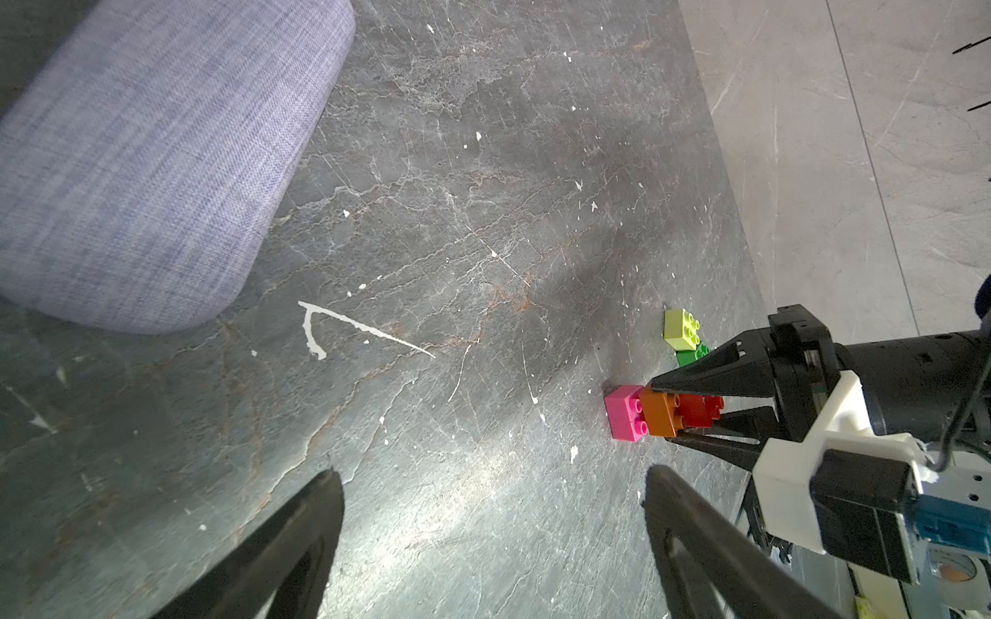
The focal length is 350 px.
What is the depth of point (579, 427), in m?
0.25
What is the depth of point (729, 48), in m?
0.63
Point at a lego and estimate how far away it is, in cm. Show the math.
Location: (683, 325)
Opposite edges: (682, 309), (682, 350)
Size in the image = 350 - 309 = 41 px
True size ~ 4.0 cm
Distance = focal length * true size / size in the image = 350 * 4.0 / 41 = 34.1 cm
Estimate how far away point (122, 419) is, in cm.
11.0
